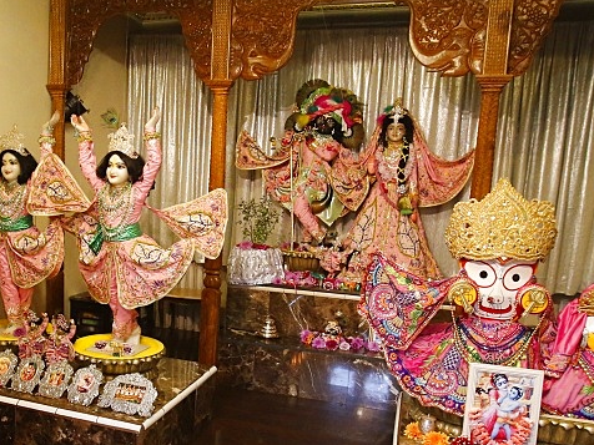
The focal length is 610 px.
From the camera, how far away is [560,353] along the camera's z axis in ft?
10.7

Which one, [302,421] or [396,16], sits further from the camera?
[396,16]

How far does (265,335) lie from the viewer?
512 centimetres

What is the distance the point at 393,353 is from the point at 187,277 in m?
3.83

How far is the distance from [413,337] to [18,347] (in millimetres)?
2481

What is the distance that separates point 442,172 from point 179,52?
310 centimetres

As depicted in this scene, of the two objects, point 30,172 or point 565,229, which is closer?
point 30,172

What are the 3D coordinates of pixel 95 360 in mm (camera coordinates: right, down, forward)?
(-1267, 869, 3601)

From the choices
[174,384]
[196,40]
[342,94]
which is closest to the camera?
[174,384]

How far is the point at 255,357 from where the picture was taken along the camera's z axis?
16.1 feet

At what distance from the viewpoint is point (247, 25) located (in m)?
4.65

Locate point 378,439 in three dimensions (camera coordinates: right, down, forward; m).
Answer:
(0.53, 1.46, 4.10)

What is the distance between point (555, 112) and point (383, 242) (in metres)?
2.02

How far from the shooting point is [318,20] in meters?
6.49

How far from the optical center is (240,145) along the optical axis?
6.17m

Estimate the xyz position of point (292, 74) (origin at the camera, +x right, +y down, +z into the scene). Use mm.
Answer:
(-94, -1522, 6616)

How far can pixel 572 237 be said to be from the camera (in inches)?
247

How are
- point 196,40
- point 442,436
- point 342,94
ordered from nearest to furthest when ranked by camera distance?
point 442,436
point 196,40
point 342,94

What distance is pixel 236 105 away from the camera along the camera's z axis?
670cm

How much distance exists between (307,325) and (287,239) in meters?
1.41

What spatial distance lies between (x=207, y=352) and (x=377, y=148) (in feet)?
8.35

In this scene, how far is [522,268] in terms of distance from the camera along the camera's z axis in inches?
128

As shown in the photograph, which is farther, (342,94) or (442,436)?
(342,94)
